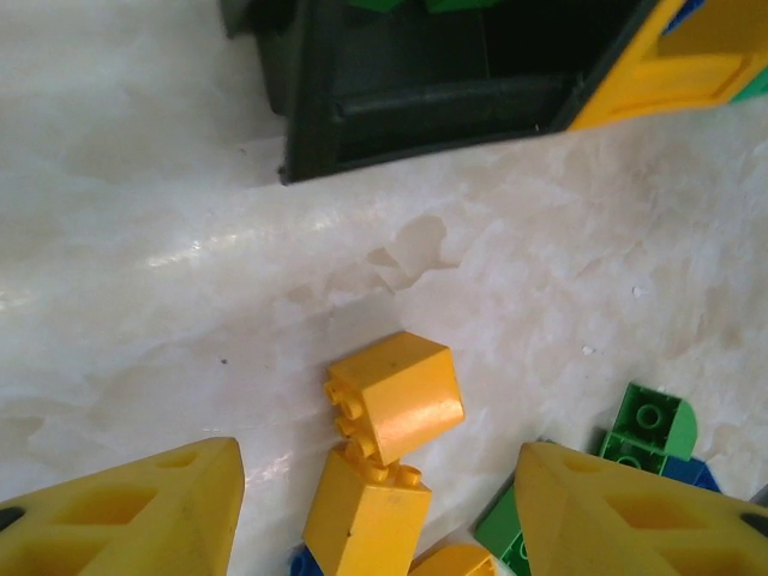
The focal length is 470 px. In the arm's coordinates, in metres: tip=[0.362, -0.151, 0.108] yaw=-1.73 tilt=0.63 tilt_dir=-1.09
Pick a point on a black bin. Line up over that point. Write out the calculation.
Black bin: pixel (408, 96)
Where the gripper would land: (253, 364)
Gap right in the image ≈ 0.036 m
Gap up in the image ≈ 0.088 m
Image right, in the arm's axes = (cos(yaw), sin(yaw)) = (cos(-1.73), sin(-1.73)) = (-0.159, -0.987)
Image up, in the arm's axes = (-sin(yaw), cos(yaw)) = (0.987, -0.159)
Move = gap right × image right + gap up × image up = 0.036 × (-0.159, -0.987) + 0.088 × (0.987, -0.159) = (0.081, -0.050) m
New position = tip + move = (0.362, -0.151) + (0.081, -0.050) = (0.443, -0.201) m
Length of the move = √(0.081² + (-0.050)²) = 0.095 m
Lined up to begin with (within 0.02 m)? 0.095 ≥ 0.02, so no
